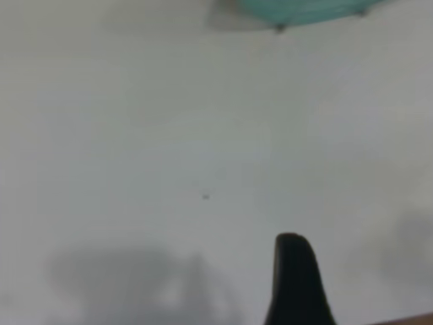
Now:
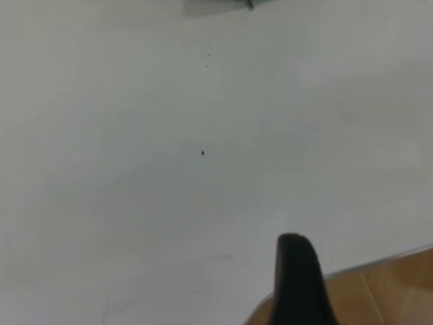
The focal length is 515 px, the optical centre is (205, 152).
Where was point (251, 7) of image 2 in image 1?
[280, 29]
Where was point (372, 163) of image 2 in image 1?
[375, 231]
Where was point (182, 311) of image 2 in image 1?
out of view
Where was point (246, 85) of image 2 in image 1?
[264, 125]
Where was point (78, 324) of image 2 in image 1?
out of view
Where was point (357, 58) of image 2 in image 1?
[380, 111]
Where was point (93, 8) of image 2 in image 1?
[107, 2]
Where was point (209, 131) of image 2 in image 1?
[221, 173]
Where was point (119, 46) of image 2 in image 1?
[134, 56]
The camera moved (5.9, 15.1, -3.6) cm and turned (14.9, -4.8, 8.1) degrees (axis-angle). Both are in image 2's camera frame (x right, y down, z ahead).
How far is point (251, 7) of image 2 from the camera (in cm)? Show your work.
Match in image 1: (280, 29)
Lens distortion: small
With the camera's turn undone = (280, 29) rotated by (-14.9, 4.8, -8.1) degrees = (313, 152)
Disparity in y = 152 - 7 = 145 px
Pixels from centre = 152 - 152 = 0 px
Depth = (focal length * move down - pixels from centre * move ahead) / disparity = (515 * 15.1 - 0 * (-3.6)) / 145 = (7776.5 - 0) / 145 = 7776.5 / 145 = 53.6 cm
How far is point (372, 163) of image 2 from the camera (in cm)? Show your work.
Match in image 1: (375, 231)
Lens distortion: small
With the camera's turn undone = (375, 231) rotated by (-14.9, 4.8, -8.1) degrees = (460, 350)
Disparity in y = 350 - 163 = 187 px
Pixels from centre = 350 - 152 = 198 px
Depth = (focal length * move down - pixels from centre * move ahead) / disparity = (515 * 15.1 - 198 * (-3.6)) / 187 = (7776.5 - (-712.8)) / 187 = 8489.3 / 187 = 45.4 cm
